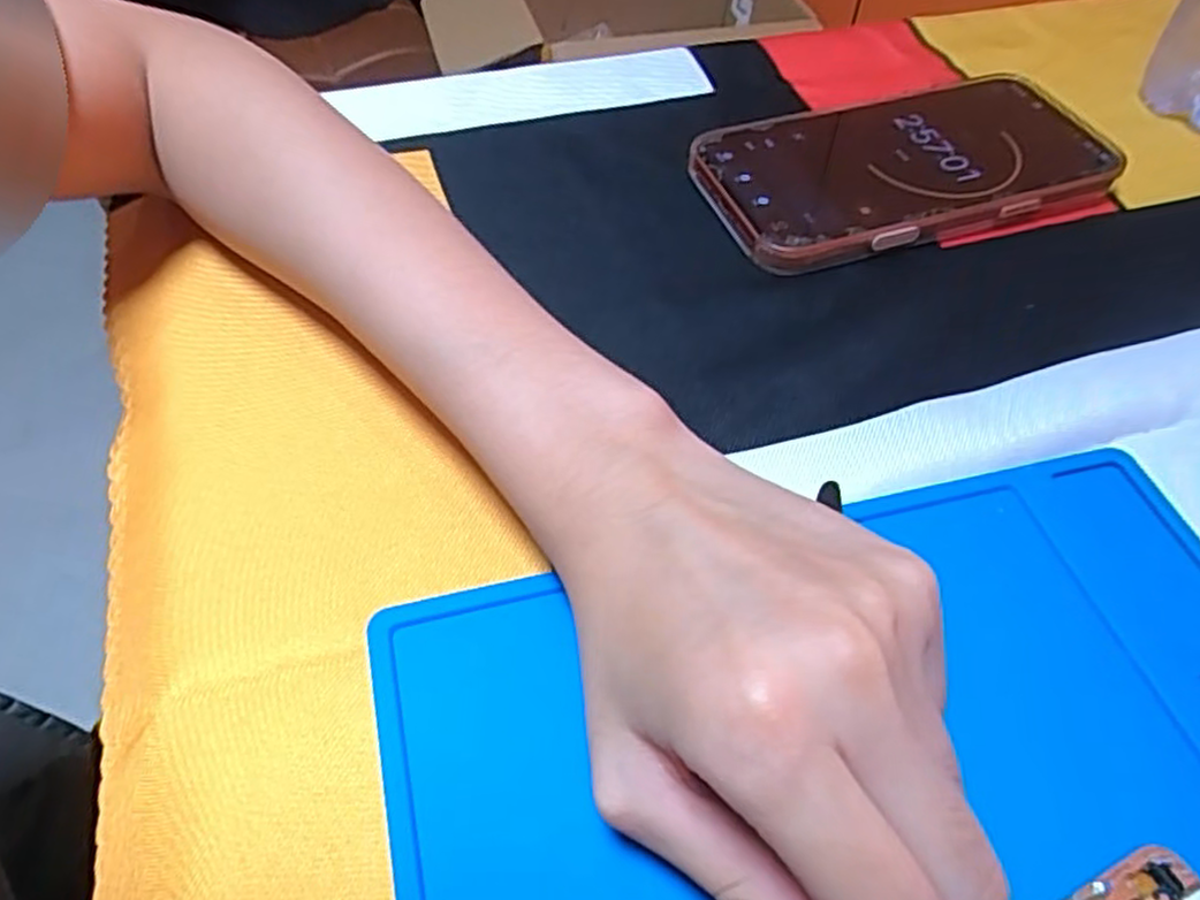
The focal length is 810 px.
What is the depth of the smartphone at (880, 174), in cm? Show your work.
Opposite edges: (713, 210), (1097, 132)
Actual span across the line of sight ≈ 16.0 cm
Span in pixels = sqrt((1097 - 713)^2 + (210 - 132)^2) = 392 px
Distance = focal length * actual span / span in pixels = 810 * 16.0 / 392 = 33.1 cm
